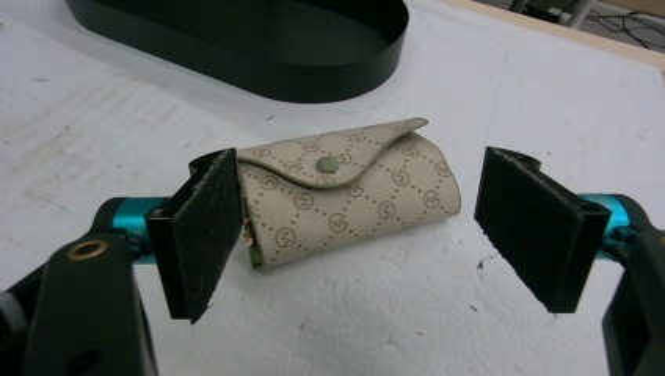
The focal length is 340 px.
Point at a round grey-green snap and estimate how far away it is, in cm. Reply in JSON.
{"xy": [327, 163], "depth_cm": 15.6}
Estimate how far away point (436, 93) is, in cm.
24.9
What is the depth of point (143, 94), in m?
0.226
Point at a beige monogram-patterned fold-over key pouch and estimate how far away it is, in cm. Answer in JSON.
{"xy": [347, 185], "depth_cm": 15.7}
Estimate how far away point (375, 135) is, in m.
0.173
